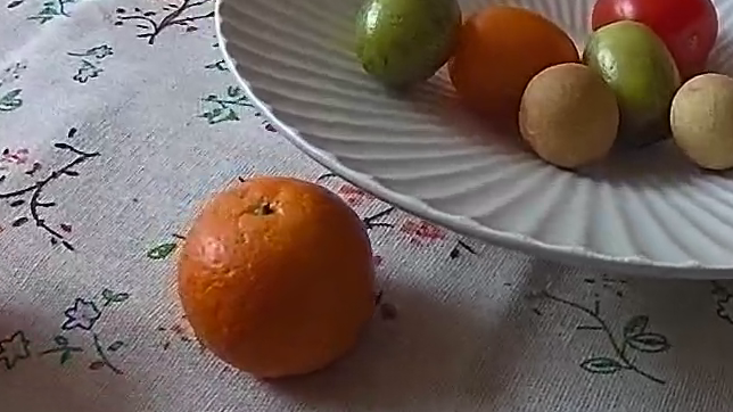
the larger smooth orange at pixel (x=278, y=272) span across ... 4 cm
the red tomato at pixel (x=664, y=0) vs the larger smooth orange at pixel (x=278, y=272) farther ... the red tomato
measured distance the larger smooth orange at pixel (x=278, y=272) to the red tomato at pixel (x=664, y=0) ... 15 cm
